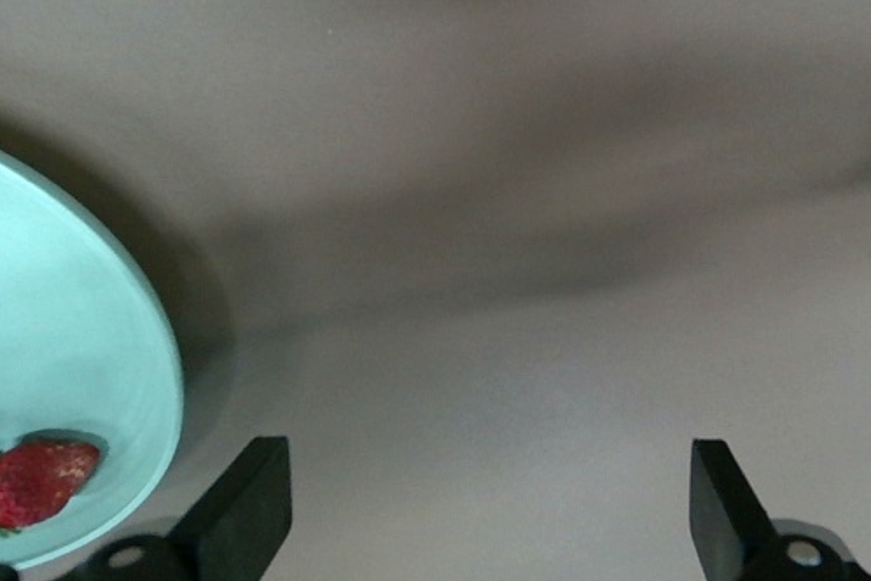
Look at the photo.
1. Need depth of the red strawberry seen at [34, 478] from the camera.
about 24.6 cm
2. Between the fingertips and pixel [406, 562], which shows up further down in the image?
pixel [406, 562]
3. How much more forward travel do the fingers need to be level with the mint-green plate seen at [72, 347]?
about 8.2 cm
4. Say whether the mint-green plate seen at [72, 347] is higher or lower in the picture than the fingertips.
higher
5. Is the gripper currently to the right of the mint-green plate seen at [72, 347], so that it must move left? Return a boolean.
true
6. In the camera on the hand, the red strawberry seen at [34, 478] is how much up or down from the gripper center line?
down 4.8 cm
